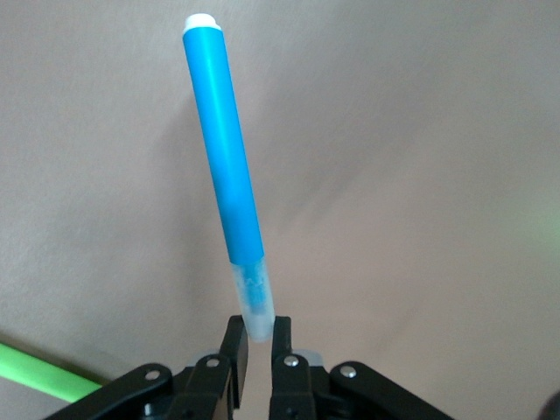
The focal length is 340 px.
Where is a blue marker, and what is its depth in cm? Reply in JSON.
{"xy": [203, 37], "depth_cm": 11.2}
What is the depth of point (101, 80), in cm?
19.5
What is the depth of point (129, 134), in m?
0.205
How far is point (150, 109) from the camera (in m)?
0.205
